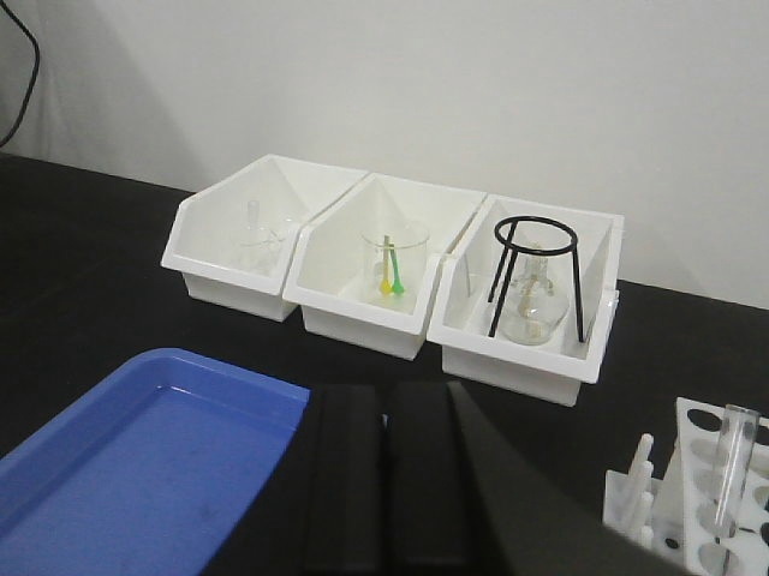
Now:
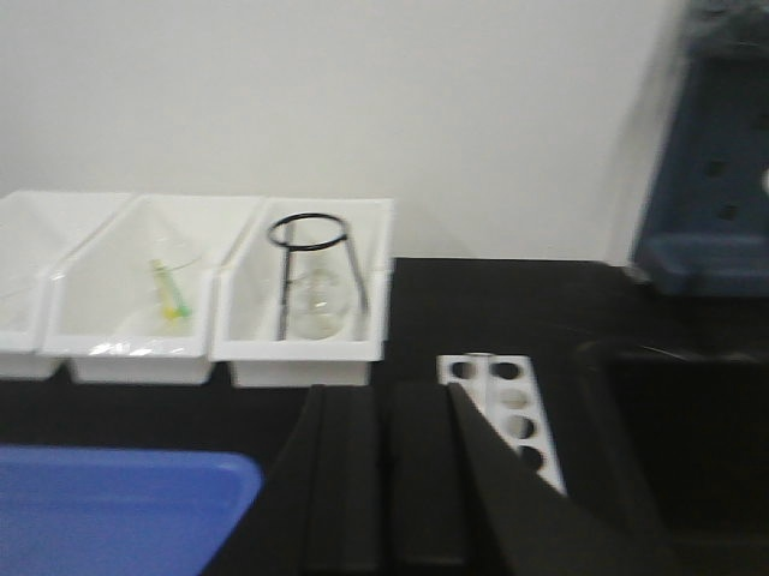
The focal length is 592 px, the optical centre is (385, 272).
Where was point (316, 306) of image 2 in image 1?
[529, 311]
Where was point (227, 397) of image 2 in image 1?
[431, 379]
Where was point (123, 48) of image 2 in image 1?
[390, 35]
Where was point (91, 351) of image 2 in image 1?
[321, 306]
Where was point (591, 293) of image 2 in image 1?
out of view
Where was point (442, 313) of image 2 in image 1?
[660, 348]
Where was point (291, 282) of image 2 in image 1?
[508, 282]
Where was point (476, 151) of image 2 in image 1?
[736, 180]
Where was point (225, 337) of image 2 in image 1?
[440, 322]
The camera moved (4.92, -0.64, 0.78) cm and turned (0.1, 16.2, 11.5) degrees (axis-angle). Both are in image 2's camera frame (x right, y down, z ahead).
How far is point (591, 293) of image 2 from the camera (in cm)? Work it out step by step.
In image 1: out of view, so can't triangulate
Depth by eye: about 73.2 cm
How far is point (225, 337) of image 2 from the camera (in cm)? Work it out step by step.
In image 1: (440, 322)
Lens distortion: small
With the camera's turn undone = (440, 322) rotated by (-0.1, -16.2, -11.5) degrees = (281, 328)
Disparity in x = 281 - 225 = 56 px
Pixels from centre = 281 - 385 = -104 px
Depth = (focal length * move right - pixels from centre * move ahead) / disparity = (592 * 4.92 - (-104) * 0.78) / 56 = (2912.64 - (-81.12)) / 56 = 2993.76 / 56 = 53.5 cm
